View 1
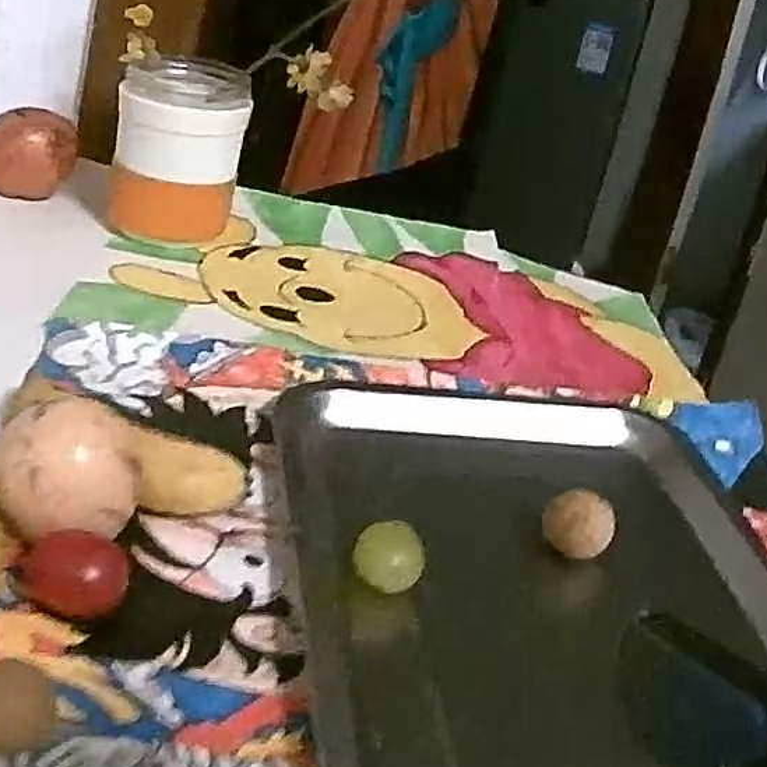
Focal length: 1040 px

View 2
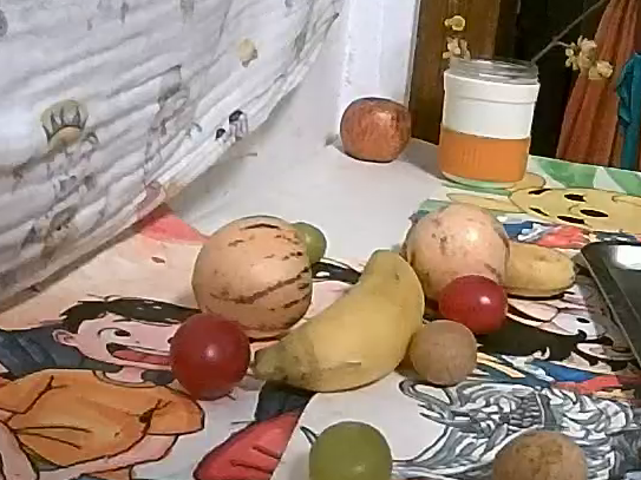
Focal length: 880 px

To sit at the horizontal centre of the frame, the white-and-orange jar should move left.
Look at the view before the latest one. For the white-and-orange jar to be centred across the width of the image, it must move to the right.
